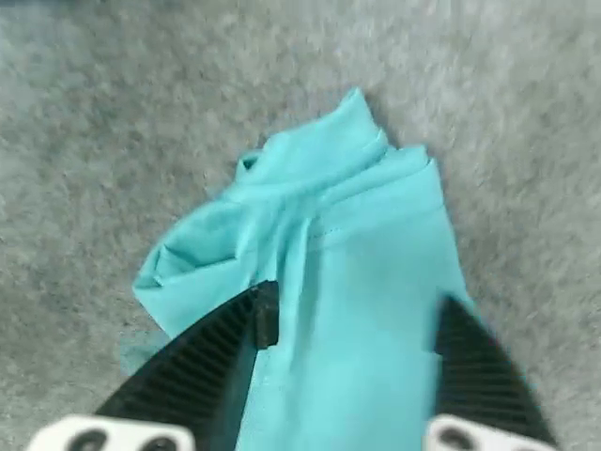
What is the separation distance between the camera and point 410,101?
0.18 m

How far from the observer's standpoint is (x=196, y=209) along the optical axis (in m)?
0.19

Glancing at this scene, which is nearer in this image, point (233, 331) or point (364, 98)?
point (233, 331)

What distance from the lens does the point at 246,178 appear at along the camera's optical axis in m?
0.17

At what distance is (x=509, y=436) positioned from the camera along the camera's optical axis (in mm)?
72

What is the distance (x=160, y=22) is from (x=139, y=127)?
4.2 cm

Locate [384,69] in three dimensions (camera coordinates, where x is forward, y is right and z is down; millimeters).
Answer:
(173, 31, -64)

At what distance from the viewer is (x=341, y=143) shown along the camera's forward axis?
0.552 ft

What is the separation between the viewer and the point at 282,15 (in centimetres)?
16.5

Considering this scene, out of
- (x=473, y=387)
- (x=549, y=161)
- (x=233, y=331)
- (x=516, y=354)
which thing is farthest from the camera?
(x=516, y=354)

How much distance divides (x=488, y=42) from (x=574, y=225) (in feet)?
0.32

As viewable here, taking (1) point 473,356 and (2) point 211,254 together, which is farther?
(2) point 211,254

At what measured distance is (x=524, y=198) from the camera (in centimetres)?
19.6

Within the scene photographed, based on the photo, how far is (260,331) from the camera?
0.12m

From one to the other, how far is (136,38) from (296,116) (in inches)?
2.68

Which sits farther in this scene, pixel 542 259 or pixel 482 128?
pixel 542 259

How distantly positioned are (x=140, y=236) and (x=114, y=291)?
0.03 metres

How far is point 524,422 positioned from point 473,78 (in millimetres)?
142

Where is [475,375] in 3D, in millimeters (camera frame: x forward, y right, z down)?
(89, 35, 31)

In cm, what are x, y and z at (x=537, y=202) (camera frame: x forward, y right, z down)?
(19.7, 10.6, -1.1)

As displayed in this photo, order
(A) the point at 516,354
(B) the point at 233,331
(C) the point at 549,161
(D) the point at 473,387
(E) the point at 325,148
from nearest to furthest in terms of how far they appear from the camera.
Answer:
(D) the point at 473,387
(B) the point at 233,331
(E) the point at 325,148
(C) the point at 549,161
(A) the point at 516,354

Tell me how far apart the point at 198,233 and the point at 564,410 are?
0.22 meters

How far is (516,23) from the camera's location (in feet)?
0.56
